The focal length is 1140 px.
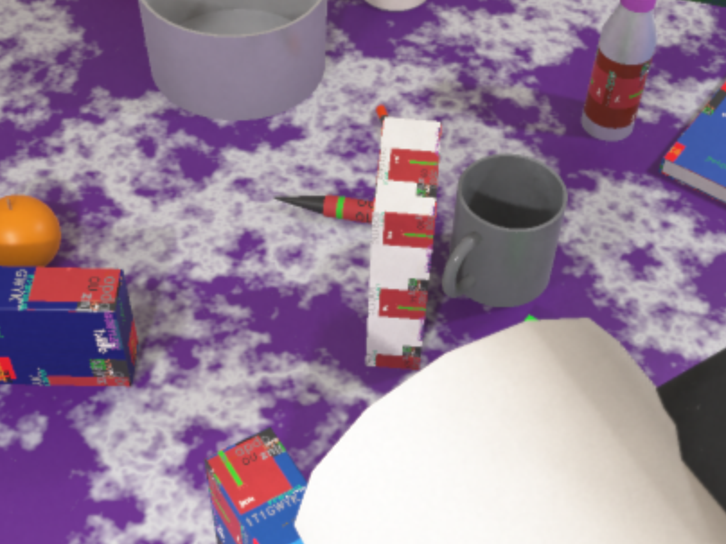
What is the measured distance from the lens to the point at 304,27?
101.0 centimetres

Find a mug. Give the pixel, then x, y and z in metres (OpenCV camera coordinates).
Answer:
(498, 252), at (0.103, -0.015, 0.867)

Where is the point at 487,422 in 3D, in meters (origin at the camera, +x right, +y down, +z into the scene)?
(0.030, 0.037, 0.275)

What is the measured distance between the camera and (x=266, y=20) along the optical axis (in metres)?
1.145

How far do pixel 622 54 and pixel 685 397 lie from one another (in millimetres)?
729

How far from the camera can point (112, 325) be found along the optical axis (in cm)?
79.9

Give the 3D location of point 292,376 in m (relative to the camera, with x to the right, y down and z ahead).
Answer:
(-0.054, 0.079, 0.865)

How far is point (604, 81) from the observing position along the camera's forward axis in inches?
39.60

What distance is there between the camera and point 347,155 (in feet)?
3.368

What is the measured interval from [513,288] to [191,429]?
272 millimetres

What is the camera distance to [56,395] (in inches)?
33.38

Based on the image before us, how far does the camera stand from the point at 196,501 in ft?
2.599

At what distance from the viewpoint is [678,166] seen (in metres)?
1.008
